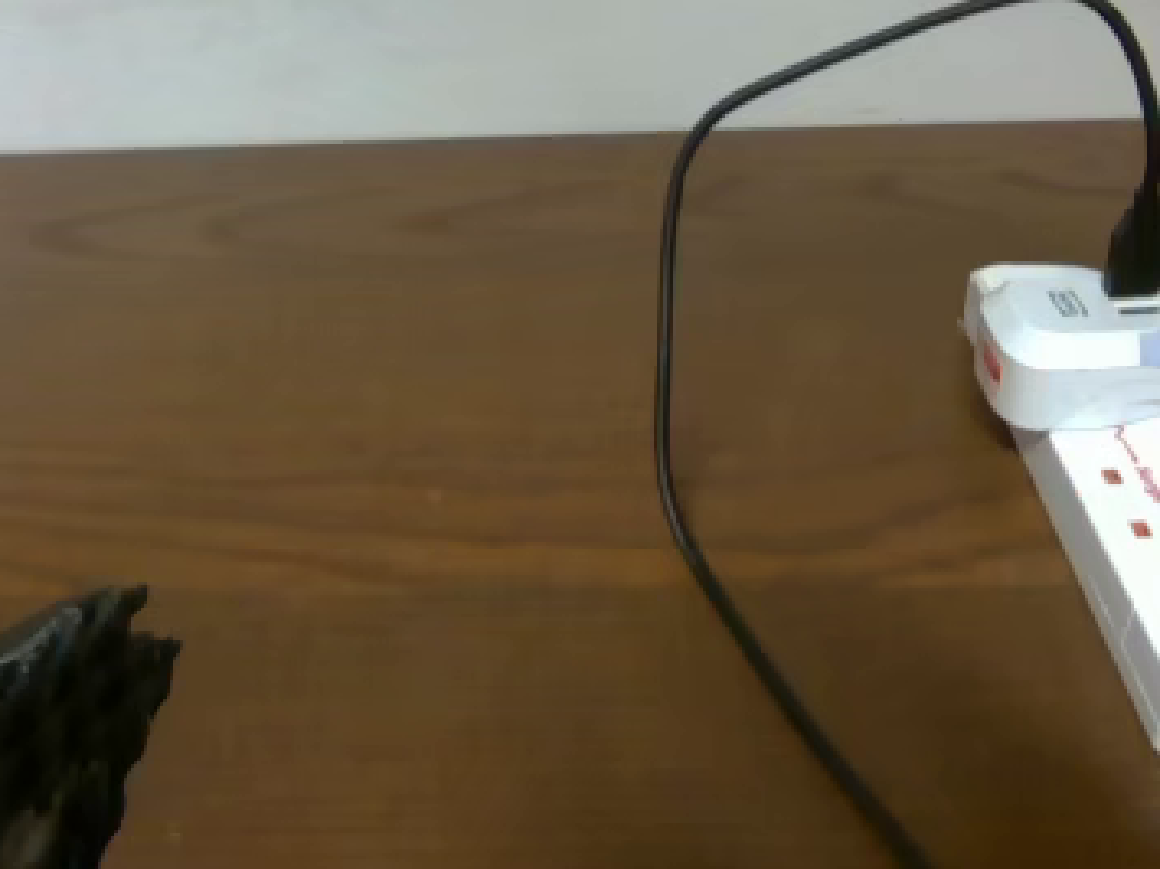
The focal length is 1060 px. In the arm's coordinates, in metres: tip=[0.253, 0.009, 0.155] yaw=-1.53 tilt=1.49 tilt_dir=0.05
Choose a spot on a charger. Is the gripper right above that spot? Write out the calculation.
Charger: pixel (664, 370)
Going straight down, the gripper lands: below the picture
Gap right in the picture ≈ -0.004 m
Gap up in the picture ≈ 0.274 m
Picture right, in the arm's axes = (cos(yaw), sin(yaw)) = (cos(-1.53), sin(-1.53)) = (0.041, -0.999)
Picture up, in the arm's axes = (-sin(yaw), cos(yaw)) = (0.999, 0.041)
Move = gap right × picture right + gap up × picture up = -0.004 × (0.041, -0.999) + 0.274 × (0.999, 0.041) = (0.274, 0.015) m
Goal = tip + move = (0.253, 0.009) + (0.274, 0.015) = (0.527, 0.024) m
Distance to move = √(0.274² + 0.015²) = 0.274 m
Lined up (within 0.02 m)? 0.274 ≥ 0.02, so no
